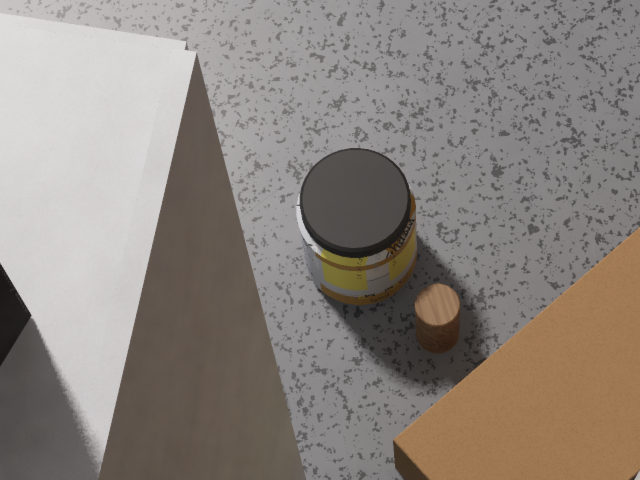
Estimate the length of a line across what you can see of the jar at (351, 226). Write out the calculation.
Real span: about 7.2 cm
Endpoints: (299, 228), (415, 224)
Apparent span = sqrt((415 - 299)^2 + (228 - 224)^2) = 116 px
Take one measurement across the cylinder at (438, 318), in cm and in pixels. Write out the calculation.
Real span: about 2.7 cm
Endpoints: (415, 318), (459, 318)
Apparent span = 459 - 415 = 44 px
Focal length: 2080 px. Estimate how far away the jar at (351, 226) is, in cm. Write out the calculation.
Depth = focal length * real span / apparent span = 2080 * 7.2 / 116 = 129.1 cm
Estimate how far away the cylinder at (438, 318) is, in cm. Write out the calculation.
Depth = focal length * real span / apparent span = 2080 * 2.7 / 44 = 127.6 cm
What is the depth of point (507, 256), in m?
1.369
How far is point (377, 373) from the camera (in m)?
1.346
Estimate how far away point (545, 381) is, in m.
1.264
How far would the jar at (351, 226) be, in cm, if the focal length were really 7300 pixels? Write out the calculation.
Depth = focal length * real span / apparent span = 7300 * 7.2 / 116 = 453.1 cm
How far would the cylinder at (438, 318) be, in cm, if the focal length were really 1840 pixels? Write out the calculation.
Depth = focal length * real span / apparent span = 1840 * 2.7 / 44 = 112.9 cm
